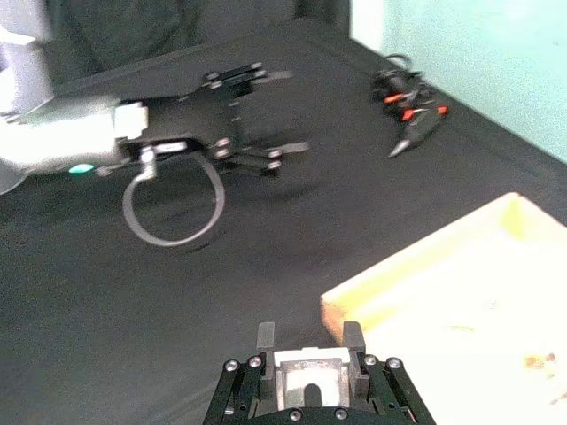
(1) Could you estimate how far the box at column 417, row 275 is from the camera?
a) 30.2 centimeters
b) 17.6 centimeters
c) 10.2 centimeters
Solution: a)
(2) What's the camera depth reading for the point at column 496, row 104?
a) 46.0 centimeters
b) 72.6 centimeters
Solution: b)
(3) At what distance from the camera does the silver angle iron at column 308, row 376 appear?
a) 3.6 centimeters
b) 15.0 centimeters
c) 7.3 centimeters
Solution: b)
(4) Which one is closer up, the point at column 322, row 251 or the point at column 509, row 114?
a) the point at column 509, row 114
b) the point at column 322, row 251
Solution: b)
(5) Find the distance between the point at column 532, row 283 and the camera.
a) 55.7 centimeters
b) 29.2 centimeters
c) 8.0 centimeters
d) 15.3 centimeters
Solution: b)
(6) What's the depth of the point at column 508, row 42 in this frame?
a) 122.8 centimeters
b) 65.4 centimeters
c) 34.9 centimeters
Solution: b)
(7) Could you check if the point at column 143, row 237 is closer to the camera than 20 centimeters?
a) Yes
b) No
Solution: b)
